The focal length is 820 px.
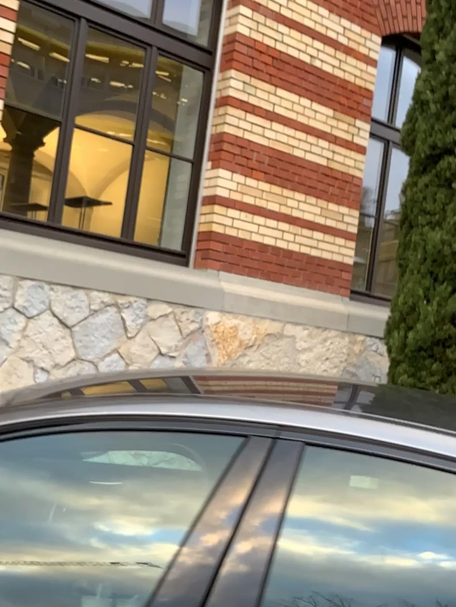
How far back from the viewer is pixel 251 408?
1.56m

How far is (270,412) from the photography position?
60.7 inches

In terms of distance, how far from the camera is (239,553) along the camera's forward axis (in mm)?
1427

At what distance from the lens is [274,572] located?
1.41m

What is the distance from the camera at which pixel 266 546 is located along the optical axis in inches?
57.2
